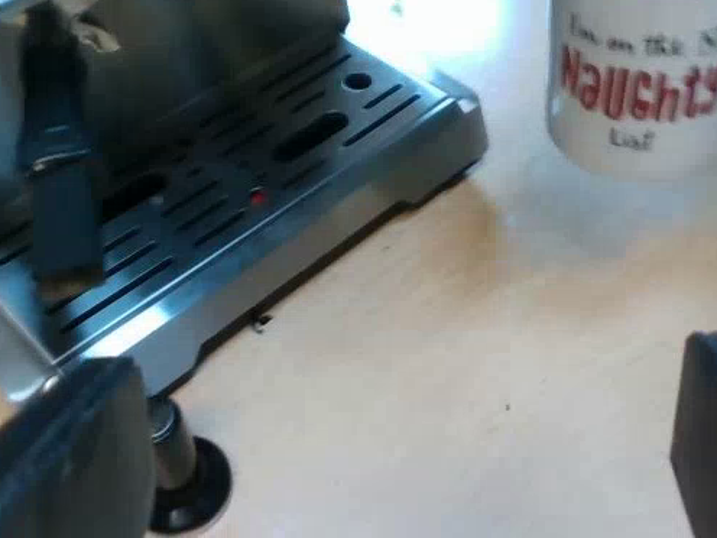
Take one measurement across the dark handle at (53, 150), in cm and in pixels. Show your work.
Physical size ≈ 2.4 cm
Opposite edges: (17, 154), (89, 147)
Size in the image = √((89 − 17)² + (154 − 147)²) = 72 px
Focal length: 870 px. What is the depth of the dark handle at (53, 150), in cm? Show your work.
Distance from the camera = focal length × physical size ÷ size in the image = 870 × 2.4 ÷ 72 = 29.0 cm
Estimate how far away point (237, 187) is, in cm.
49.6
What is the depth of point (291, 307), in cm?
50.5
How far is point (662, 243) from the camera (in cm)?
53.3
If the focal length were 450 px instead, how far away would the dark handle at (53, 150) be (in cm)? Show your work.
Distance from the camera = focal length × physical size ÷ size in the image = 450 × 2.4 ÷ 72 = 15.0 cm
